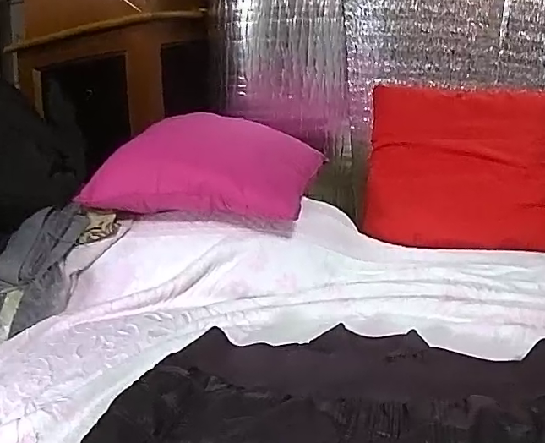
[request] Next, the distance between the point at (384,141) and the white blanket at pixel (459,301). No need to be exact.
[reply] 48 centimetres
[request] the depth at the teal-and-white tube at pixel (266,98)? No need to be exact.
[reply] I can't spot any teal-and-white tube.
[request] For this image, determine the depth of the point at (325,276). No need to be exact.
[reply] 79 centimetres
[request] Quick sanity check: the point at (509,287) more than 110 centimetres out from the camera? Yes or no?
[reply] No
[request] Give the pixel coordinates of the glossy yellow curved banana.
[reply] No glossy yellow curved banana in view, so I can't say.
